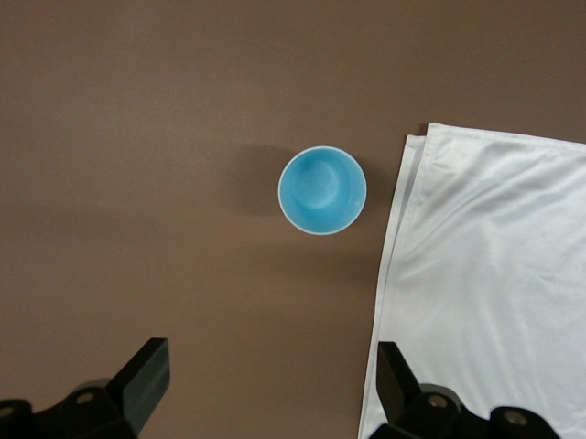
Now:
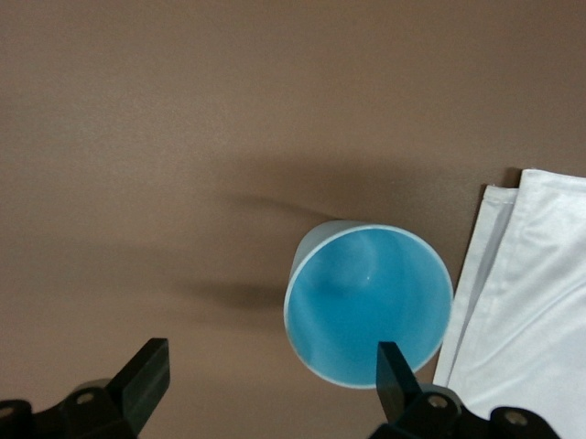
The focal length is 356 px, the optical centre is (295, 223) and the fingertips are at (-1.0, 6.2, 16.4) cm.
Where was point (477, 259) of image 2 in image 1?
[404, 182]
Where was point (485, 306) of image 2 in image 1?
[410, 212]
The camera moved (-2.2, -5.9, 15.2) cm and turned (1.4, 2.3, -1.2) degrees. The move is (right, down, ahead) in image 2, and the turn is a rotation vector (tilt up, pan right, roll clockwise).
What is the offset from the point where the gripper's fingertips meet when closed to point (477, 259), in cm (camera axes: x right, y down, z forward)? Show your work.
Same point in image 1: (404, 182)
Lens distortion: small
Corrected for the turn = (404, 182) rotated by (-1.4, -2.3, 1.2) degrees = (389, 193)
Disparity in x = 389 − 477 = -88 px
Pixels from centre = 389 − 295 = 94 px
Depth = (focal length × move right − pixels from centre × move ahead) ÷ disparity = (356 × (-2.2) − 94 × 15.2) ÷ (-88) = (-783.2 − 1428.8) ÷ (-88) = -2212 ÷ (-88) = 25.1 cm
Right of the camera = (x − centre x) × depth ÷ focal length = (477 − 295) × 25.1 ÷ 356 = 12.8 cm
Down from the camera = (y − centre y) × depth ÷ focal length = (259 − 223) × 25.1 ÷ 356 = 2.5 cm
From the fingertips = (right, down, depth) − fingertips = (12.8, 2.5, 25.1) − (-1.0, 6.2, 16.4) = (13.8, -3.7, 8.7) cm
If I closed now, would that point be between the fingertips? no
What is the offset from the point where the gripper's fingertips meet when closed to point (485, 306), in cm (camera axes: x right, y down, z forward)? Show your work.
Same point in image 1: (410, 212)
Lens distortion: small
Corrected for the turn = (410, 212) rotated by (-1.4, -2.3, 1.2) degrees = (394, 223)
Disparity in x = 394 − 485 = -91 px
Pixels from centre = 394 − 295 = 99 px
Depth = (focal length × move right − pixels from centre × move ahead) ÷ disparity = (356 × (-2.2) − 99 × 15.2) ÷ (-91) = (-783.2 − 1504.8) ÷ (-91) = -2288 ÷ (-91) = 25.1 cm
Right of the camera ≈ 13.5 cm
Down from the camera ≈ 6.0 cm
From the fingertips = (right, down, depth) − fingertips = (13.5, 6.0, 25.1) − (-1.0, 6.2, 16.4) = (14.5, -0.2, 8.7) cm
If I closed now, would that point be between the fingertips? no
